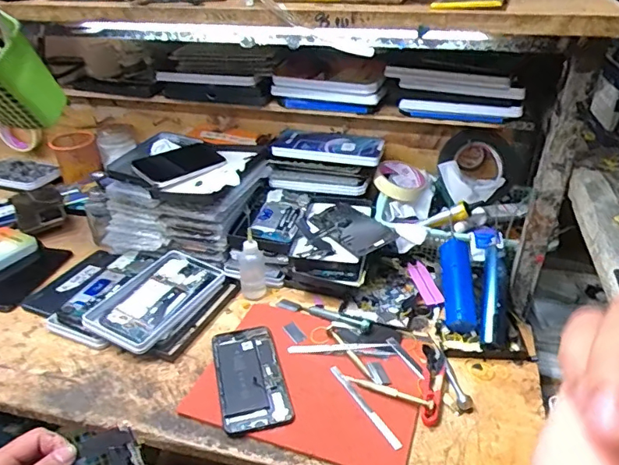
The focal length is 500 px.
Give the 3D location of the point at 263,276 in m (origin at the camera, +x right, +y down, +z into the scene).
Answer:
(-0.068, 0.065, 0.740)

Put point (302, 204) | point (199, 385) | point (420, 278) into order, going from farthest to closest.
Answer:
point (302, 204) → point (420, 278) → point (199, 385)

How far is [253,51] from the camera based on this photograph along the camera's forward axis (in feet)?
2.60

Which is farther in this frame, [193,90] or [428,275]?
[193,90]

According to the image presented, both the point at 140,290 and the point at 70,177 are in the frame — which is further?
the point at 70,177

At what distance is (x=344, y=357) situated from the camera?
61.9 cm

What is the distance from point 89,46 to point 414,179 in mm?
659

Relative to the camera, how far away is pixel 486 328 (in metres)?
0.63

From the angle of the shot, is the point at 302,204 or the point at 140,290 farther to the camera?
the point at 302,204

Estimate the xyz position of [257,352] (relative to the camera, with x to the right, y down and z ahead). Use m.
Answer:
(-0.064, 0.148, 0.622)

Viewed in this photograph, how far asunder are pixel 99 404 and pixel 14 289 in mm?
269

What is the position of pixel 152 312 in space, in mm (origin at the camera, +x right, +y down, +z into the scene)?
(-200, 102, 638)

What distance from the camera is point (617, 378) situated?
16.6 cm

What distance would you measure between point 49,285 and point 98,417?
0.26 m

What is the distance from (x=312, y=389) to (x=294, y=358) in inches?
2.26

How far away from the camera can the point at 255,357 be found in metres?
0.61

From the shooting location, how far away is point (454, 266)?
0.69 m

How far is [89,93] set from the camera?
880mm

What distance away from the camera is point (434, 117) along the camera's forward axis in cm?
78.8

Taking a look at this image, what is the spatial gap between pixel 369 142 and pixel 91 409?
0.57 meters

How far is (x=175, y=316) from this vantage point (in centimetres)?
64.8

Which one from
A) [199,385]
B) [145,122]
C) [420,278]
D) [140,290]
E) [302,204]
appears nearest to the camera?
[199,385]

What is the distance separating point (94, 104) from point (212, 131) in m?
0.22
